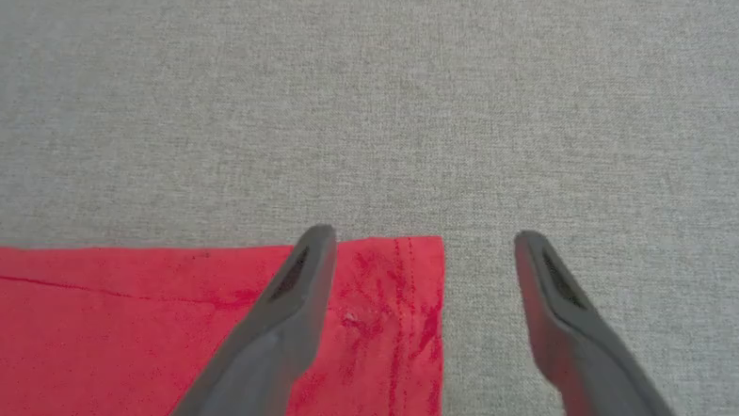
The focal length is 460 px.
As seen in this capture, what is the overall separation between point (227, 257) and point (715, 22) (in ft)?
0.785

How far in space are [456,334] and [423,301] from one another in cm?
1.7

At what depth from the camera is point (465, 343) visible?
0.536ft

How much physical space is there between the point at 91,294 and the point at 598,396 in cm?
17.8

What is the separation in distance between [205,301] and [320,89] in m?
0.098

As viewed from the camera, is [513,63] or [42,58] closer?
[513,63]

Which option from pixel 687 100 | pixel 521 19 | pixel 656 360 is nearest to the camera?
pixel 656 360

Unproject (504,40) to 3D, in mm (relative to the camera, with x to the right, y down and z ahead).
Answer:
(61, -76, 205)

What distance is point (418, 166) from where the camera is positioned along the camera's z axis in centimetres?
18.7

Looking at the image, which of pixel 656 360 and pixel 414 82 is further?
pixel 414 82

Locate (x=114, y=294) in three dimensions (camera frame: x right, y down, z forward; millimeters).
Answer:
(-94, 32, 180)

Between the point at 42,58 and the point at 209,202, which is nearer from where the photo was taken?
the point at 209,202

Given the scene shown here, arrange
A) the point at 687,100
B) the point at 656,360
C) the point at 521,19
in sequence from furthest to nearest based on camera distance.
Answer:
1. the point at 521,19
2. the point at 687,100
3. the point at 656,360

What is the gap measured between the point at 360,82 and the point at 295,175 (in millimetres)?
51

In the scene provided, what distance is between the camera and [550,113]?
7.45 inches

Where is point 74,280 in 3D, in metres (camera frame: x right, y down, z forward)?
(-0.111, 0.028, 0.184)

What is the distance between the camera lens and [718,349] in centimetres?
15.5

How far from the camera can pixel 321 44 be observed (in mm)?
212

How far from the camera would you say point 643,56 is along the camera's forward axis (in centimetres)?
19.6

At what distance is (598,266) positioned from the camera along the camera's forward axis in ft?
0.548

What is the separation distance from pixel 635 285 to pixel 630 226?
0.023m

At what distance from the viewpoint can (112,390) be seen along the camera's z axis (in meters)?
0.170

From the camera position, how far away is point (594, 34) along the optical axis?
0.202m
